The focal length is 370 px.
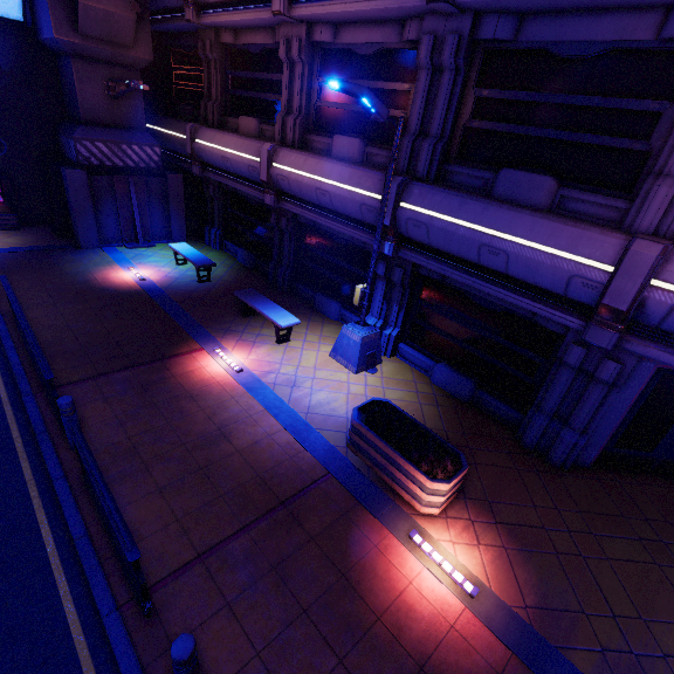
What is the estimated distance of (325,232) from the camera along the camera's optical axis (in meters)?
11.9

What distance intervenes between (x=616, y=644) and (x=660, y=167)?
274 inches

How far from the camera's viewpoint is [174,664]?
137 inches

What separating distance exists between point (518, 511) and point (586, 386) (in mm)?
2773

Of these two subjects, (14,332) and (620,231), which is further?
(14,332)

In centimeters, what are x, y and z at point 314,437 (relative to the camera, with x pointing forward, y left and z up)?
(756, 45, -203)

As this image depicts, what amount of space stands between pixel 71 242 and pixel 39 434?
1107 cm

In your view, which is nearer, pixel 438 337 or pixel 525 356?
pixel 525 356

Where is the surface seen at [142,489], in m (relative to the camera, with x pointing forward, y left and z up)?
(6.08, 3.12, -2.46)

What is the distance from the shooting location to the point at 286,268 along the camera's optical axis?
13382 millimetres

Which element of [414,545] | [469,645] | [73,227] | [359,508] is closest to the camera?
[469,645]

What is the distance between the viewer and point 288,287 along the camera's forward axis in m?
13.6

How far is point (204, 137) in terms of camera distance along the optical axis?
1375 cm

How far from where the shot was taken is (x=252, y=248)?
15.5 meters

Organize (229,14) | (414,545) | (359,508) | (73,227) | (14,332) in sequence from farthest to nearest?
1. (73,227)
2. (229,14)
3. (14,332)
4. (359,508)
5. (414,545)

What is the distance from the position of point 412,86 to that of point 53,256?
42.9ft

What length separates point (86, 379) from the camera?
8.21m

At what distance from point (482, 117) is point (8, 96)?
17.0m

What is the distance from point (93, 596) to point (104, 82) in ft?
52.1

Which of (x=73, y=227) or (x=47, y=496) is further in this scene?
(x=73, y=227)

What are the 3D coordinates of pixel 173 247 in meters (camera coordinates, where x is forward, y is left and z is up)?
(14.04, 5.96, 3.27)

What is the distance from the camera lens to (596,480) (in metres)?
7.52

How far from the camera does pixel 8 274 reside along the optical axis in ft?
39.3
